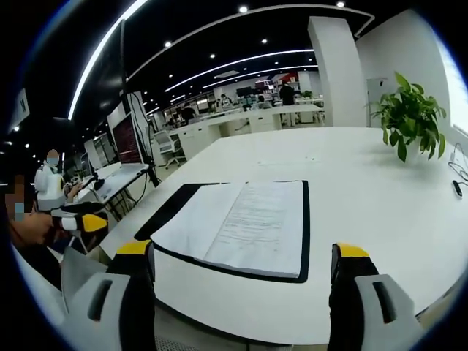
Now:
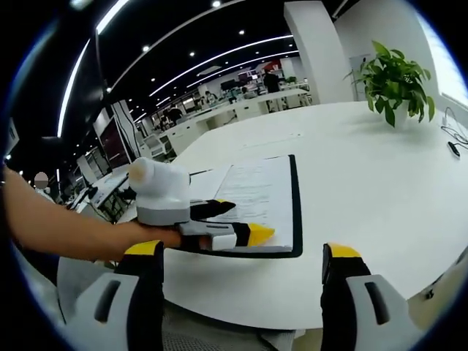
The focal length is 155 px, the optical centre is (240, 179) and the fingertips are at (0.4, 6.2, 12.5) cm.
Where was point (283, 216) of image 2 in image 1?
[293, 244]
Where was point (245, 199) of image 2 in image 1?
[258, 222]
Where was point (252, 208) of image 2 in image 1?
[265, 232]
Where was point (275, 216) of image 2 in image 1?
[286, 244]
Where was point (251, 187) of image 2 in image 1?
[264, 210]
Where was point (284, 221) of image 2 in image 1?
[294, 249]
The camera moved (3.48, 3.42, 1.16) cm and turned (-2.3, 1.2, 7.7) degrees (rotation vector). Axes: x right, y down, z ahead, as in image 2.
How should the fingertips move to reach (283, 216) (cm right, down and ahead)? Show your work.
In image 1: (293, 244)
Lens distortion: too large to triangulate
Estimated depth ≈ 25.6 cm
Right of the camera ≈ 7.5 cm
Down from the camera ≈ 6.4 cm
From the fingertips = (right, down, depth) - fingertips = (7.5, 6.4, 25.6) - (0.4, 6.2, 12.5) = (7.1, 0.2, 13.1) cm
Between the fingers? no
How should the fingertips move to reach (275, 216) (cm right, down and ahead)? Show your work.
In image 1: (286, 244)
Lens distortion: too large to triangulate
Estimated depth ≈ 26.2 cm
Right of the camera ≈ 6.2 cm
Down from the camera ≈ 6.7 cm
From the fingertips = (right, down, depth) - fingertips = (6.2, 6.7, 26.2) - (0.4, 6.2, 12.5) = (5.8, 0.5, 13.7) cm
Between the fingers? no
